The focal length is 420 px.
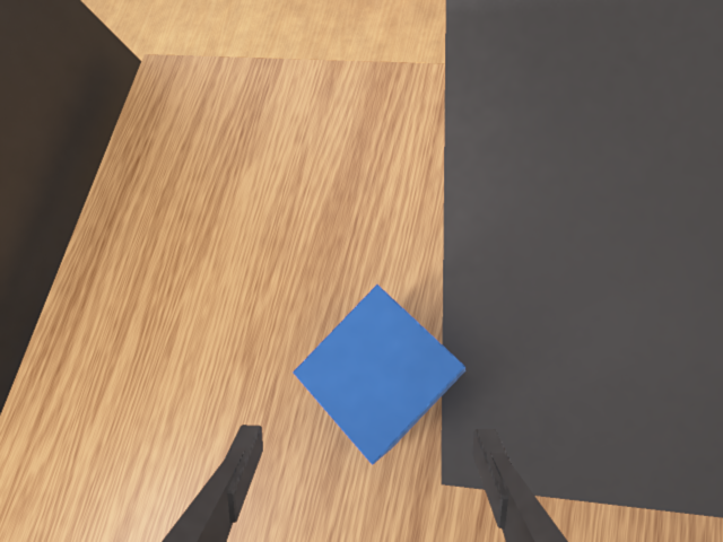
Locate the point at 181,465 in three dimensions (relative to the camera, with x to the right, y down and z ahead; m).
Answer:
(-0.114, 0.123, 0.264)

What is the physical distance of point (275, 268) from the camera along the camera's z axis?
284 millimetres

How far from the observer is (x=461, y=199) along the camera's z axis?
0.264m

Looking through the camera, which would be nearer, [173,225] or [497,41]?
[497,41]

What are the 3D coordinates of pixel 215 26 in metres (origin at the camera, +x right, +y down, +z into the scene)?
(-0.561, -0.938, 1.604)

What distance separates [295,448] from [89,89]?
13.47 inches

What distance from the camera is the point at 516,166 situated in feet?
0.857

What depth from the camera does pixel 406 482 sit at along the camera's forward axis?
9.08 inches

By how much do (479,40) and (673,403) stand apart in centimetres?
25.3

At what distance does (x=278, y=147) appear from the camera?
1.013 feet

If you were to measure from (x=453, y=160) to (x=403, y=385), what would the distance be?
15.4 centimetres

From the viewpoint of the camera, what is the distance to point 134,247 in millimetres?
316

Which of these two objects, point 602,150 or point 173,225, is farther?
point 173,225

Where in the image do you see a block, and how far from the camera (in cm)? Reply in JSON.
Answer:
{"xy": [379, 373], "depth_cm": 19.3}

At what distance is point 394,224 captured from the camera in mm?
272

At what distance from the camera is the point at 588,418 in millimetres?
217

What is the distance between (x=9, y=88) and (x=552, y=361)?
40.8cm

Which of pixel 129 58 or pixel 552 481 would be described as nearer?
pixel 552 481
